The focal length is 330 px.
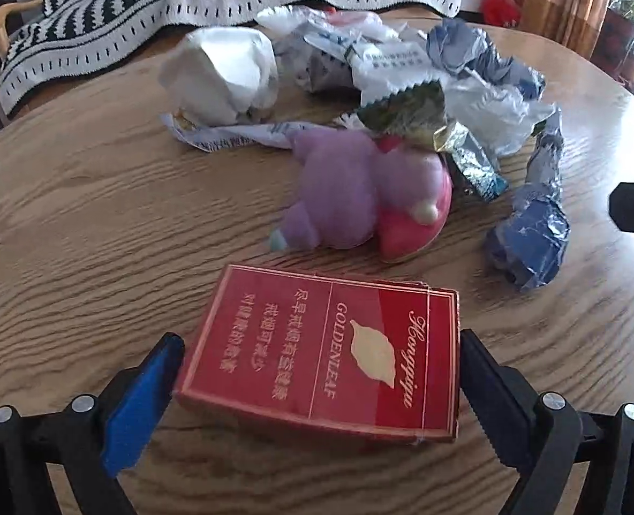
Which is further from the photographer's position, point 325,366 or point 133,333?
point 133,333

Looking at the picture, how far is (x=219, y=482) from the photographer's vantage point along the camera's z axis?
9.5 cm

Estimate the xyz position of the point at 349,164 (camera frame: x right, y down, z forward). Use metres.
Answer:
(0.013, -0.037, 0.125)

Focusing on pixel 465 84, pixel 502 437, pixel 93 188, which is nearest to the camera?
pixel 502 437

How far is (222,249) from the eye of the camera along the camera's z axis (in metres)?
0.150

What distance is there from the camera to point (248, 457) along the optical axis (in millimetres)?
102

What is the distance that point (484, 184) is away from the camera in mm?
138

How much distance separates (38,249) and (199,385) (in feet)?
0.512

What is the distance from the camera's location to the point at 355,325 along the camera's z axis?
0.349 feet

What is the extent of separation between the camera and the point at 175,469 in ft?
0.317

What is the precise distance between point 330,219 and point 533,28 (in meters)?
2.371

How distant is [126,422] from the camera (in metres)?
0.067

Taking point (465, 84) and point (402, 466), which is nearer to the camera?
point (402, 466)

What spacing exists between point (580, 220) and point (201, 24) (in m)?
0.967

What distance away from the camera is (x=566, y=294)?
0.440ft

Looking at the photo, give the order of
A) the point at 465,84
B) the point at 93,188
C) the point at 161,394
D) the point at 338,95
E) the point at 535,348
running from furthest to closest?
the point at 338,95 > the point at 93,188 > the point at 465,84 > the point at 535,348 > the point at 161,394

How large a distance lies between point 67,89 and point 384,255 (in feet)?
3.514

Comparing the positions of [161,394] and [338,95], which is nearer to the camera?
[161,394]

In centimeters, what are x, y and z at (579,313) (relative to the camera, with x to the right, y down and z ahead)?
(13.4, 3.1, 12.8)

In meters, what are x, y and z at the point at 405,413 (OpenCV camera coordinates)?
(0.027, 0.048, 0.090)

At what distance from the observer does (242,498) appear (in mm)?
92

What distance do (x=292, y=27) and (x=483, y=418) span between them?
320mm
